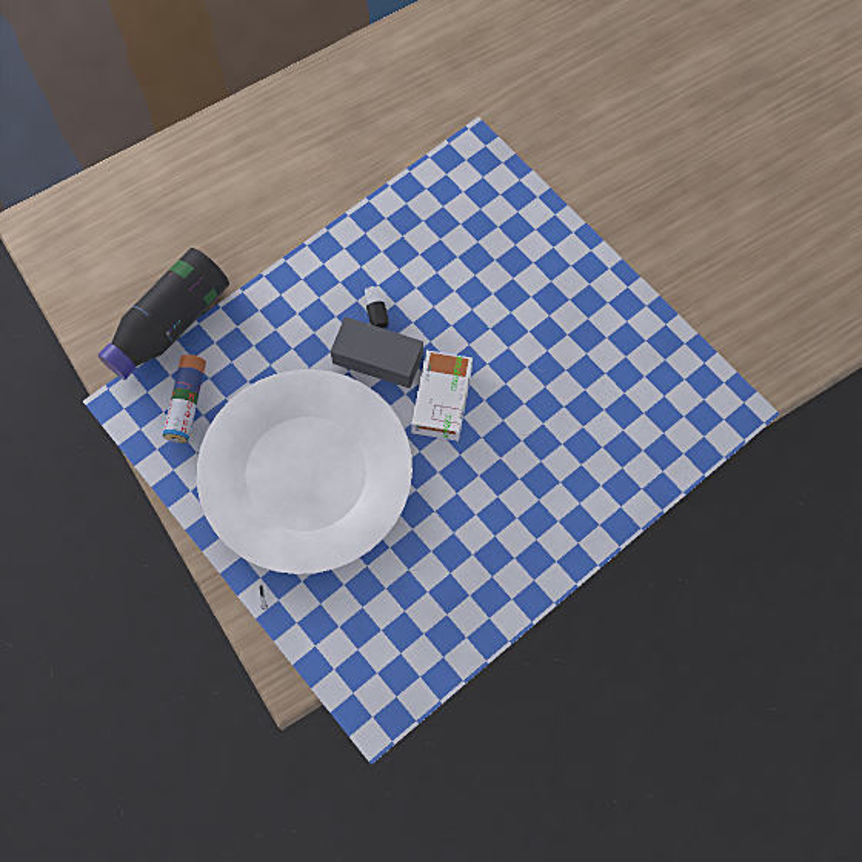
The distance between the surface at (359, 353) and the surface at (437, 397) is 7.4 cm.
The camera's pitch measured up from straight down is 20 deg.
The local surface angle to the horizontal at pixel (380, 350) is 0 deg.
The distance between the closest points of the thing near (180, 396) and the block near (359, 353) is 10.3 cm.
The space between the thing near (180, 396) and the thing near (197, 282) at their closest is 1.3 cm.
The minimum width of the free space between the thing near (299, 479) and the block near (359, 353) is 1.2 cm.
